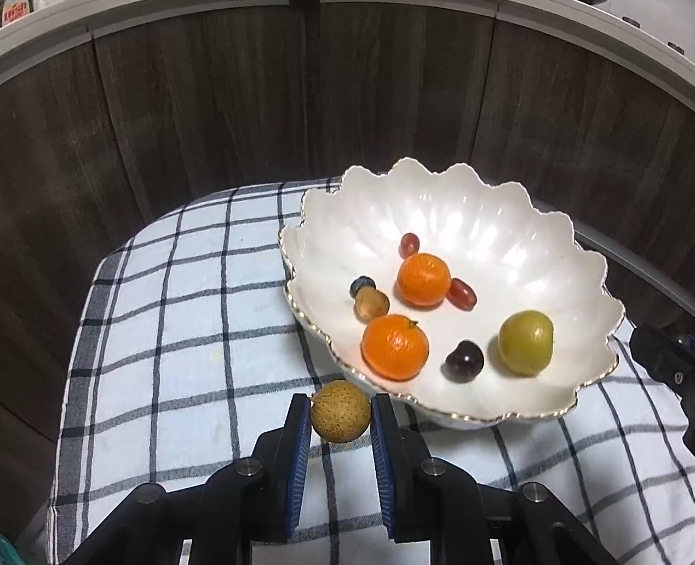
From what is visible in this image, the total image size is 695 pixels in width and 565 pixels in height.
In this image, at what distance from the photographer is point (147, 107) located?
1.300 feet

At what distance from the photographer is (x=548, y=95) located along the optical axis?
421mm

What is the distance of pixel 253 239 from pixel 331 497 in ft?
0.871

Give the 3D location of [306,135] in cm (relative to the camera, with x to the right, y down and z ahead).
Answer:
(-9.7, -35.9, 76.1)

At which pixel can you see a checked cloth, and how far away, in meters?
(191,329), 0.261 meters

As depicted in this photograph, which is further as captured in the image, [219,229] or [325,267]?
[219,229]

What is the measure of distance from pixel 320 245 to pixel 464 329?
0.141 metres

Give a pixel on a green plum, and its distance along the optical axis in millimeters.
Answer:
[526,341], 211 millimeters

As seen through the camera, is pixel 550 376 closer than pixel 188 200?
Yes

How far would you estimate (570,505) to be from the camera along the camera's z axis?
159 millimetres

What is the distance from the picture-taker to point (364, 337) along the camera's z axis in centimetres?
22.2

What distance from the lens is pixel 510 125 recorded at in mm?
498

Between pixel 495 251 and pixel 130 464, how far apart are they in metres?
0.382

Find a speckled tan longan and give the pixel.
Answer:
(342, 411)

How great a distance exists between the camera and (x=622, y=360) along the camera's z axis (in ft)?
0.792

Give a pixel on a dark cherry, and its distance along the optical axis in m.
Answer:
[465, 360], 0.222 m

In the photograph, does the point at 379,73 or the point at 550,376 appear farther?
the point at 379,73

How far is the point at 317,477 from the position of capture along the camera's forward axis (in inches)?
7.30

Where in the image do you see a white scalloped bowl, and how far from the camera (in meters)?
[481, 220], 0.342 meters

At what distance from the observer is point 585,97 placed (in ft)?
1.253

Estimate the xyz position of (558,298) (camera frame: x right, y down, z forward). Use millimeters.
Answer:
(202, 10, 276)
